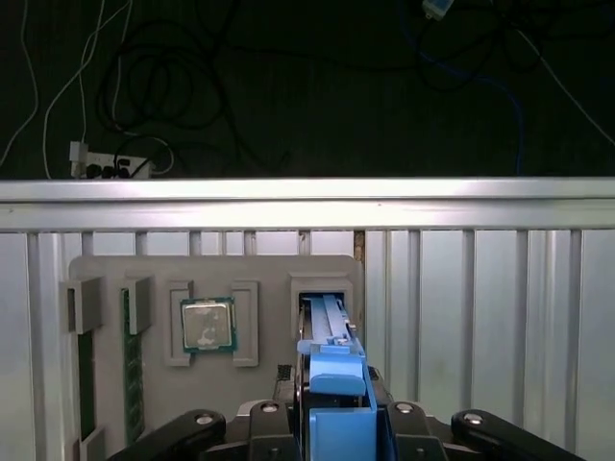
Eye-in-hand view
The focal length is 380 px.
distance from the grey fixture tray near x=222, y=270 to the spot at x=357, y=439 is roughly 17.4 centimetres
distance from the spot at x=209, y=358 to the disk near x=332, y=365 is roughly 17.1 centimetres
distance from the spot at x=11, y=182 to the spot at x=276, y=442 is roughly 29.2 centimetres
